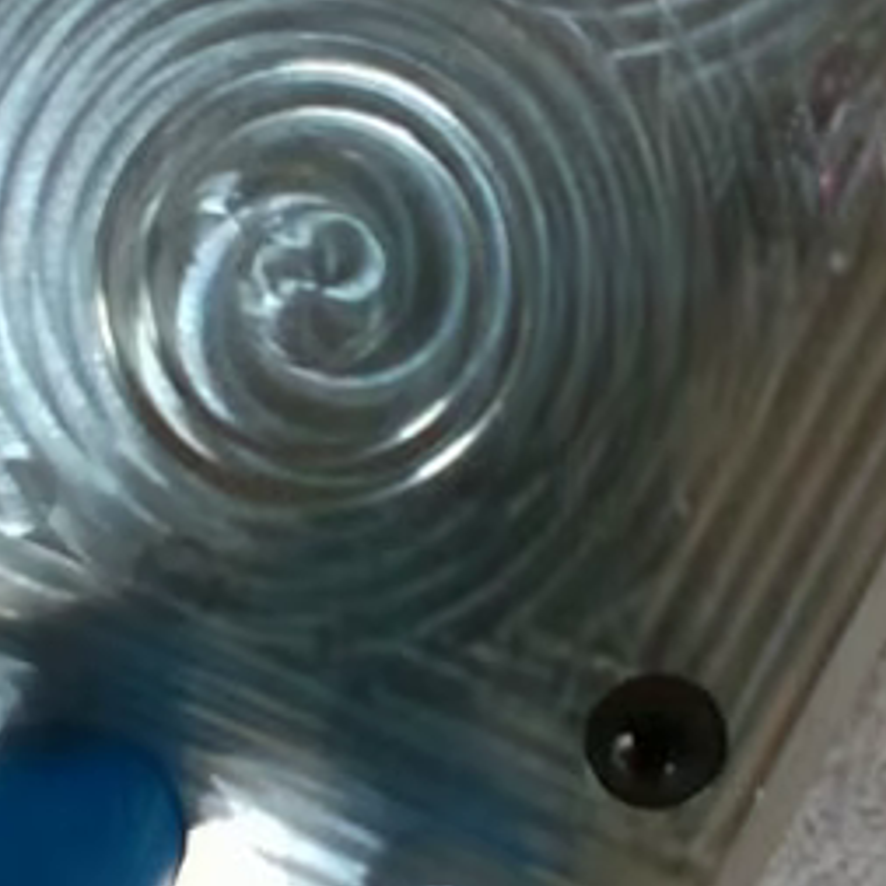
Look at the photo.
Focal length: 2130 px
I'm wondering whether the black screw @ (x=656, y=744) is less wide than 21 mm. yes
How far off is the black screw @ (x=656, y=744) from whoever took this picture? 160 mm from the camera.
